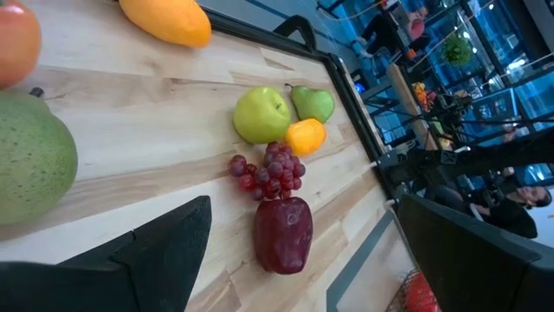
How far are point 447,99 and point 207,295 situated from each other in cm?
205.6

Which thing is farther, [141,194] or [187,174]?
[187,174]

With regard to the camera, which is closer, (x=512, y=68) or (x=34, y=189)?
(x=34, y=189)

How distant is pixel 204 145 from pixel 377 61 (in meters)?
3.862

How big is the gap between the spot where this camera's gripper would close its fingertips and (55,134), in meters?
0.153

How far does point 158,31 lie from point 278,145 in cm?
19.8

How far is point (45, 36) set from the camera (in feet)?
0.784

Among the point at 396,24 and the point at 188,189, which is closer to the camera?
the point at 188,189

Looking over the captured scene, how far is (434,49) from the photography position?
12.002ft

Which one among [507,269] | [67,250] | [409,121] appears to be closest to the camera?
[507,269]

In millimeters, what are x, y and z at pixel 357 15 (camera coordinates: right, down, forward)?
(1145, -2100, 4071)

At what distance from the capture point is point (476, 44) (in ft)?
12.152

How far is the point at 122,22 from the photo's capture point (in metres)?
0.307

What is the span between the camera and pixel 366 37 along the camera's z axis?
12.685ft

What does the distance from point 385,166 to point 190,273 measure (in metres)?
0.721

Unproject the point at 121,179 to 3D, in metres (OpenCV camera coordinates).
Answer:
(-0.137, 0.018, 0.241)

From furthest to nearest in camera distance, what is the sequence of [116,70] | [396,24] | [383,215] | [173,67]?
1. [396,24]
2. [383,215]
3. [173,67]
4. [116,70]

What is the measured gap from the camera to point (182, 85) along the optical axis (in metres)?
0.338

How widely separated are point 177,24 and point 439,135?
6.676 ft

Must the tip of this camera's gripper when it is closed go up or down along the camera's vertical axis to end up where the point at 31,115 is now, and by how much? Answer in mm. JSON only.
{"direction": "up", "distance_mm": 43}

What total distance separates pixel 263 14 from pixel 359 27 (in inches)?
79.09

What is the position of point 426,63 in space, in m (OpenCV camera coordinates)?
(1.897, -1.232, 3.600)

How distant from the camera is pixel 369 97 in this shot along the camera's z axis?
2.180 meters

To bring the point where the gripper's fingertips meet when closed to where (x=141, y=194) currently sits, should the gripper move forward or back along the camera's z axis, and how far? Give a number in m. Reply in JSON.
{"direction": "forward", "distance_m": 0.140}

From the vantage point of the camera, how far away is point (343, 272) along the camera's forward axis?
440mm

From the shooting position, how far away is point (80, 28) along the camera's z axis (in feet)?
0.874

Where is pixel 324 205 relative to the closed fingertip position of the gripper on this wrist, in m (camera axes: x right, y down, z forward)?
(0.066, 0.060, 0.368)
